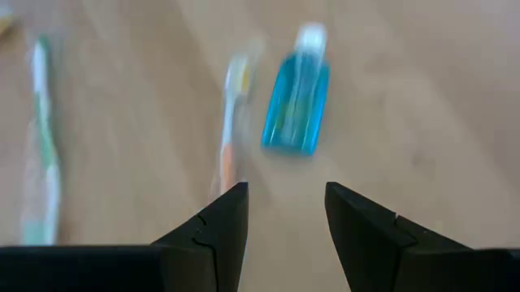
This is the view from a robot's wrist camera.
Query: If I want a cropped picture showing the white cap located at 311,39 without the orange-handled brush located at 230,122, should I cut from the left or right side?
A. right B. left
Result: B
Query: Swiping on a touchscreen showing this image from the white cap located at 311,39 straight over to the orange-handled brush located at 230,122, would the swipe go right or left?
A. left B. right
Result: A
